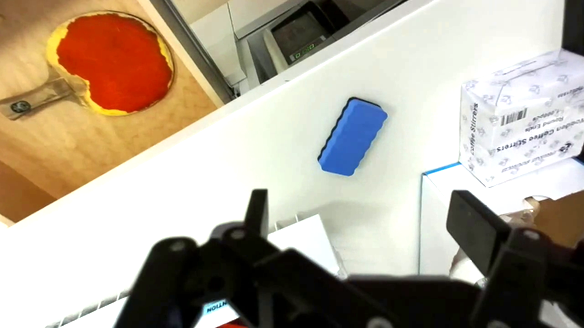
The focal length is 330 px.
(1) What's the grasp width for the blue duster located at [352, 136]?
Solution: 57 mm
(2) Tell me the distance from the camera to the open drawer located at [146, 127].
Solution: 568 mm
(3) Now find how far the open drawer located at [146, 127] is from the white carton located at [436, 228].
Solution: 510 mm
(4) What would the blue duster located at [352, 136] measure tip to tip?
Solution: 109 mm
